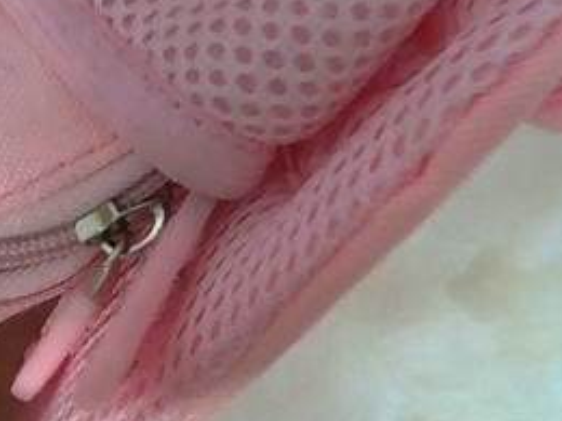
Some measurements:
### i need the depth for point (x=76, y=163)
Roughly 11.1 cm.

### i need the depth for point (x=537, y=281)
Roughly 15.2 cm.

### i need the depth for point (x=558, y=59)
Roughly 8.9 cm.

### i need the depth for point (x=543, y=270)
Roughly 15.1 cm.

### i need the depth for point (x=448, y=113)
Roughly 9.0 cm.

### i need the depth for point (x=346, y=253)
Roughly 9.6 cm.

